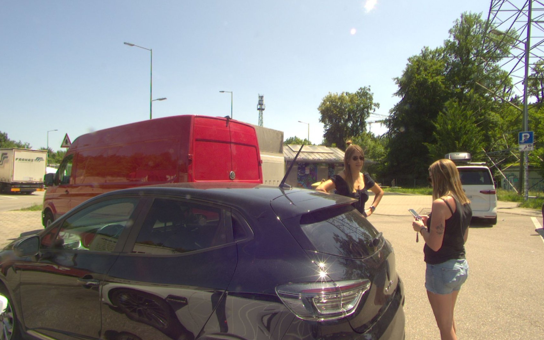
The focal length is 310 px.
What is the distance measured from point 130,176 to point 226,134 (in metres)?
2.00

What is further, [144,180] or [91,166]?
[91,166]

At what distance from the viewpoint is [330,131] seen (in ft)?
211

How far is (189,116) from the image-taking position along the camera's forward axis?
5.13 metres

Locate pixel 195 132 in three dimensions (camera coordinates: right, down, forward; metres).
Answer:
(-1.22, -0.58, 5.06)

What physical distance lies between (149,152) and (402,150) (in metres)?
52.3

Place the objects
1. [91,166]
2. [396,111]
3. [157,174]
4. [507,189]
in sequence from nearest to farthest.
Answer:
[157,174], [91,166], [507,189], [396,111]

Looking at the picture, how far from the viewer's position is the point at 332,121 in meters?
62.9

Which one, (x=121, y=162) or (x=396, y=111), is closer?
(x=121, y=162)

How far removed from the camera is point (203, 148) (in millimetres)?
5148

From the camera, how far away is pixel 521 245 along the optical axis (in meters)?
6.78

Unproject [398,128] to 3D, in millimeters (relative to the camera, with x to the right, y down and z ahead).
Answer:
(20417, -6443, 50105)

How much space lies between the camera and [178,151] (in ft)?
16.8

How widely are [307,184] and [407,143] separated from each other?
30.6 meters

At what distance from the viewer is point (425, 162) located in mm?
48364

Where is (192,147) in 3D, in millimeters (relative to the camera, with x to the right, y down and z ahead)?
(-1252, -345, 5027)

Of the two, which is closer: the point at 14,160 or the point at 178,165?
the point at 178,165

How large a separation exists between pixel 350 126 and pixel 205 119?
210 feet

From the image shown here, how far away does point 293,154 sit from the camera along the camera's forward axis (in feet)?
94.9

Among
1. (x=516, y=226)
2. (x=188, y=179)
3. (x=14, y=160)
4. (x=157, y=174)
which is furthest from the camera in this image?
(x=14, y=160)

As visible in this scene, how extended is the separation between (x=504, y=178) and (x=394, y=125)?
1774 cm

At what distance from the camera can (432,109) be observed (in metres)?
49.1

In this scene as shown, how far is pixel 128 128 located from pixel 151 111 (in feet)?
76.3
